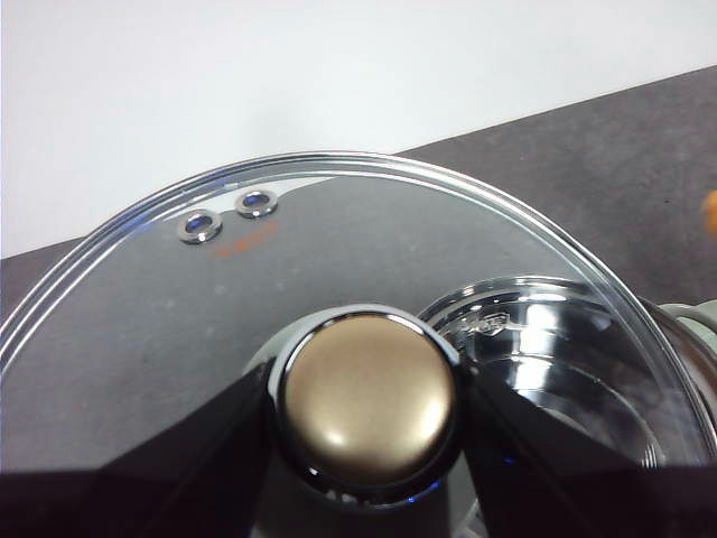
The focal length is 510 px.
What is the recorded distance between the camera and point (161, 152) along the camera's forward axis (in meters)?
0.76

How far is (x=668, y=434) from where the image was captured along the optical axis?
0.519 feet

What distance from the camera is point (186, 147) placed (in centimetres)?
76.1

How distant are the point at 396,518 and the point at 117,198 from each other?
792 mm

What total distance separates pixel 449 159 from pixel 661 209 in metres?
0.32

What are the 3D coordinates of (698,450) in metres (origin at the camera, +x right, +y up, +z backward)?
(0.099, -0.054, -0.153)

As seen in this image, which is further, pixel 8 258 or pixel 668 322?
pixel 8 258

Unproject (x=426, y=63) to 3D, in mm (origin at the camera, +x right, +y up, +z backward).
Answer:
(90, 312, -770)

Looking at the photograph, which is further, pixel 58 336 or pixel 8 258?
pixel 8 258

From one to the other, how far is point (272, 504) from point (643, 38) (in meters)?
0.96

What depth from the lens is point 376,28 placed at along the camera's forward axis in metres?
0.72

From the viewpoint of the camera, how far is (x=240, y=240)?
0.19m

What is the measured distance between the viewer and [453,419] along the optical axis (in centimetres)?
10.9

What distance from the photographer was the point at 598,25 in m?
0.80

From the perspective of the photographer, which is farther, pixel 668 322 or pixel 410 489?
pixel 668 322

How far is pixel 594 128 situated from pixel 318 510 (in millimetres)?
872

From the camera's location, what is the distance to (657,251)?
0.63m

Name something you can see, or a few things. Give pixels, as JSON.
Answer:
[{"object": "lid", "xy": [337, 281]}]
